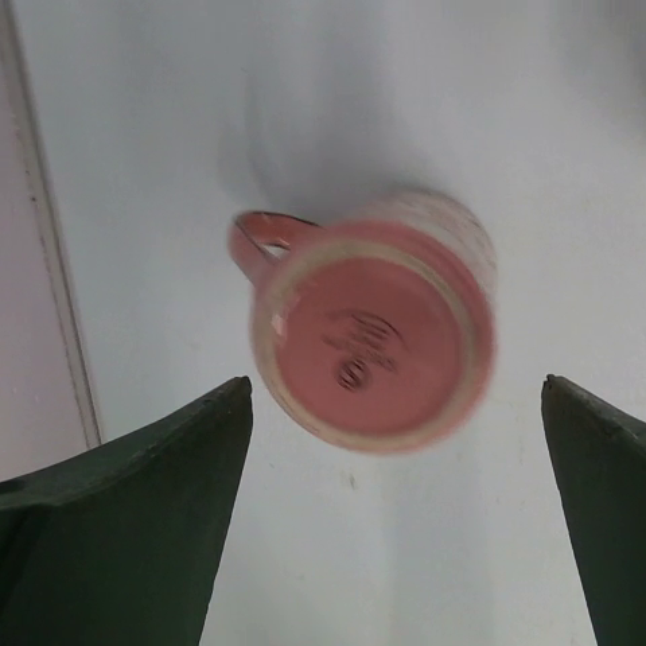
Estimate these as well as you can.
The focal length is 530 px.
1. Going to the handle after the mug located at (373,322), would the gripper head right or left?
Left.
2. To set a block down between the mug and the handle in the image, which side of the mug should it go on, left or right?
Left.
